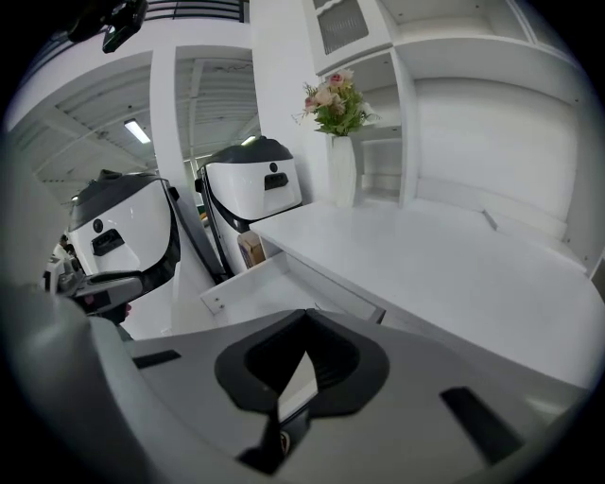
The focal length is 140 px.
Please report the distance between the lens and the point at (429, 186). Looks like 0.454 m.
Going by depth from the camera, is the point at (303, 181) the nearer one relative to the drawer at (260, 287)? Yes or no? no
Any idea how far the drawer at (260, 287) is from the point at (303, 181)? They're about 0.862 m apart.
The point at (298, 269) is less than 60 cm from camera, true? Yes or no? yes
